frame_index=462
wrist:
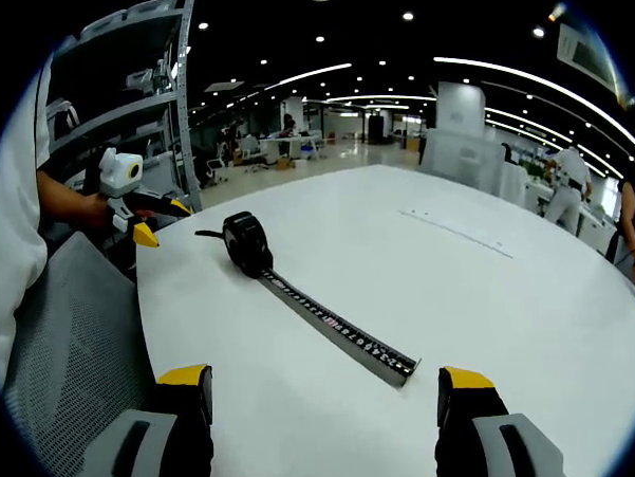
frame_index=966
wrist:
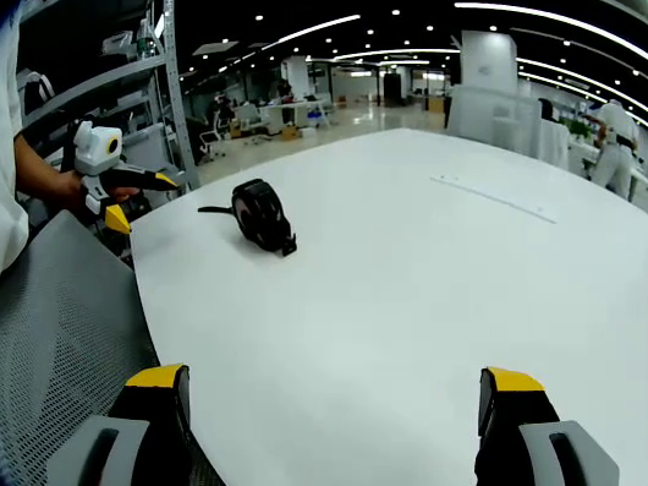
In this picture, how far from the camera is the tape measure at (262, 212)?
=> Maybe 322 millimeters.
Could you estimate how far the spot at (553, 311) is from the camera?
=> 191 millimeters from the camera.
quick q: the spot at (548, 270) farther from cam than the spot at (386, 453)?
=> yes
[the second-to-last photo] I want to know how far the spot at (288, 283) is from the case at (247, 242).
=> My estimate is 83 millimeters.
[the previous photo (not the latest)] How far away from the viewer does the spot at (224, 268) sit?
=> Close to 336 millimeters.
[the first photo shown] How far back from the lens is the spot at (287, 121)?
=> That's 5173 millimeters.
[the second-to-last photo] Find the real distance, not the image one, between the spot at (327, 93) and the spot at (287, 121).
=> About 1463 millimeters, straight-line.
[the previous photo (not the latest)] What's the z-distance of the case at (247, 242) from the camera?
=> Maybe 305 millimeters.
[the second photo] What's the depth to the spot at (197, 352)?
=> Around 210 millimeters.
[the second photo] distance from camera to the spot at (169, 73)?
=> Approximately 741 millimeters.
